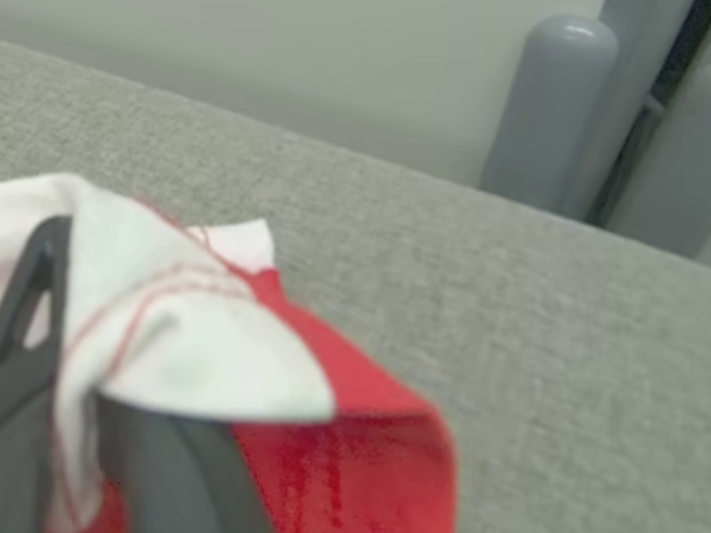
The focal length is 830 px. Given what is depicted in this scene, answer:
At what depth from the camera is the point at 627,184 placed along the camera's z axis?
0.46 meters

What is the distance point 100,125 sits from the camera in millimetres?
180

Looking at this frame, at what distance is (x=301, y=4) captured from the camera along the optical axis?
0.44m

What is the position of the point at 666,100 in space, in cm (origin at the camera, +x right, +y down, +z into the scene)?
(13.9, -7.9, 43.3)

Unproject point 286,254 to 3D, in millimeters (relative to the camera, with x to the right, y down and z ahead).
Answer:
(-13, -2, 160)

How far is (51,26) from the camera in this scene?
522 millimetres

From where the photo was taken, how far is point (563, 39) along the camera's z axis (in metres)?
0.41

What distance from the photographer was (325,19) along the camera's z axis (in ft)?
1.47

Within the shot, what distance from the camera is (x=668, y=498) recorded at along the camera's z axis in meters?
0.14

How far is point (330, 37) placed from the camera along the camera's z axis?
1.489 ft

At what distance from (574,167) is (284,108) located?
0.16 metres

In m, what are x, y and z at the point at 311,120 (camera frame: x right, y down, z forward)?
(-0.025, -0.088, 0.500)

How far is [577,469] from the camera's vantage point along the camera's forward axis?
0.449 ft

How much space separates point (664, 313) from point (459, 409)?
0.05 meters
